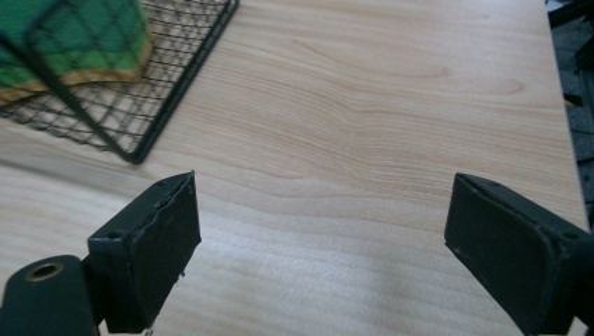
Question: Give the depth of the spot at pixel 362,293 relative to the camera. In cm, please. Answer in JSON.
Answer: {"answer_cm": 12.4}

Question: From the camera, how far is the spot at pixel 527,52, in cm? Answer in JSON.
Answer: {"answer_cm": 19.0}

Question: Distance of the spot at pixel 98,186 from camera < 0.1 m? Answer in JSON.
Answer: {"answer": false}

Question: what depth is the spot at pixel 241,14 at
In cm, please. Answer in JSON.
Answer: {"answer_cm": 21.5}

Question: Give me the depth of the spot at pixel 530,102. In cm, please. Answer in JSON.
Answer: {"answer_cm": 17.0}

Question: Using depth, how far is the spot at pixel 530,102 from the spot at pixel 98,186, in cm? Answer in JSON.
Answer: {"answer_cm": 23.6}

